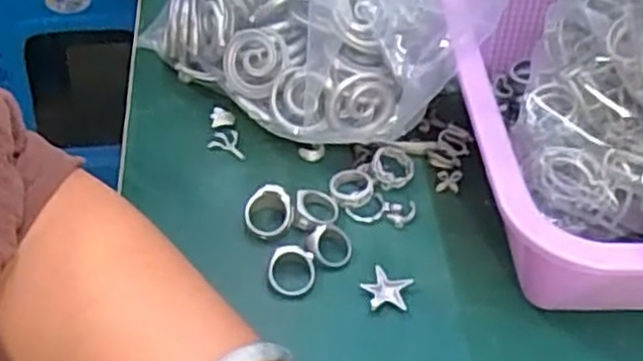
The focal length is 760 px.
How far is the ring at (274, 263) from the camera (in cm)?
37.4
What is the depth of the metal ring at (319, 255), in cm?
38.3
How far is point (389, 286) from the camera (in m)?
0.367
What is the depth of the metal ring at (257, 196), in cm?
38.9
